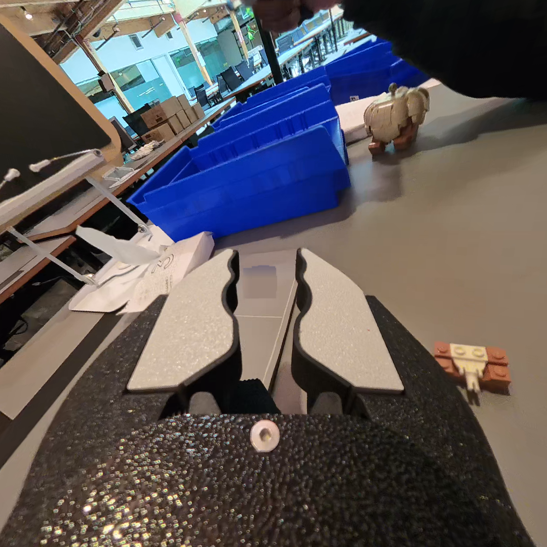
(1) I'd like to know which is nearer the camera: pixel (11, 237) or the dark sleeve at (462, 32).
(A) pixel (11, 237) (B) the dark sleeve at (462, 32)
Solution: B
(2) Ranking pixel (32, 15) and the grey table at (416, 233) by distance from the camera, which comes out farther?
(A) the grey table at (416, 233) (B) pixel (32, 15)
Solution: B
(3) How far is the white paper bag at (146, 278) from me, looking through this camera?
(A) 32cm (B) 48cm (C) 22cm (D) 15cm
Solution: A
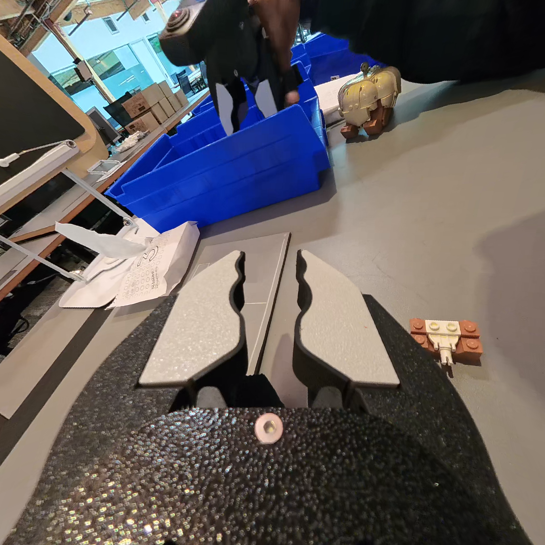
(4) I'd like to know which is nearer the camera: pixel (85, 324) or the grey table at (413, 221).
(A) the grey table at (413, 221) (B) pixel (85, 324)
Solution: A
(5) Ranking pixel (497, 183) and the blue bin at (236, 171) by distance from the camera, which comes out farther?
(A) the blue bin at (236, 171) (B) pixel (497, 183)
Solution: A
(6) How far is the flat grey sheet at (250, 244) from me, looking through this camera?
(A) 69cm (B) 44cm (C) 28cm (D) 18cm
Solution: C
